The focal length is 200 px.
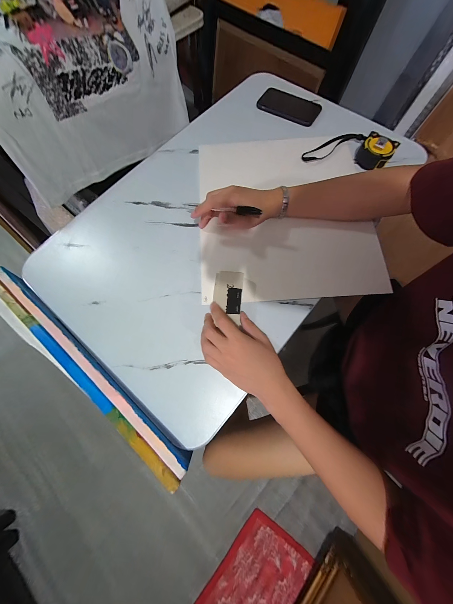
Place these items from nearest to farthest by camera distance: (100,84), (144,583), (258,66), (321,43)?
(100,84) < (144,583) < (321,43) < (258,66)

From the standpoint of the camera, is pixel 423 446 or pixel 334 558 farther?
pixel 334 558

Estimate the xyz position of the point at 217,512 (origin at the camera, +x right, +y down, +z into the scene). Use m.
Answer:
(-0.037, 0.835, 0.796)

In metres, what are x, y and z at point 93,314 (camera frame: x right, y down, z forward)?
(-0.247, 0.024, 0.372)

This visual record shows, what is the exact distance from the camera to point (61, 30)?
1.197 feet

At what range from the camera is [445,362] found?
0.856 ft

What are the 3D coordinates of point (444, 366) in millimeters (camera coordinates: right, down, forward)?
(282, 83, 260)

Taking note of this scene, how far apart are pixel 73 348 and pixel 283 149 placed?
0.578 metres

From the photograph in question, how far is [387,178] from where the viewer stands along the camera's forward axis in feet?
1.096

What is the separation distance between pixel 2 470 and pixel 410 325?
158.8 cm

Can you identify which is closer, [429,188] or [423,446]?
[423,446]

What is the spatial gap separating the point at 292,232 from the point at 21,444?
136.3 cm

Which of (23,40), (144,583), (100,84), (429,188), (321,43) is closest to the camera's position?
(429,188)

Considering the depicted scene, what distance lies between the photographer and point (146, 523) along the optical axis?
2.602 ft

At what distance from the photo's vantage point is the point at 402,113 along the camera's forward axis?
683mm

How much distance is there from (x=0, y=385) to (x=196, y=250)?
1.284 metres

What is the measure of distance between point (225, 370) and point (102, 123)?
0.639 metres

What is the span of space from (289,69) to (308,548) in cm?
191.1

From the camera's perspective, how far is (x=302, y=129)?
1.612ft

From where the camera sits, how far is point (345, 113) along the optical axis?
0.490m

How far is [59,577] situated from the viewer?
78.9cm

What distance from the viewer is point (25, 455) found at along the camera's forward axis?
0.876 m

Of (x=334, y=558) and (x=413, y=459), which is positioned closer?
(x=413, y=459)
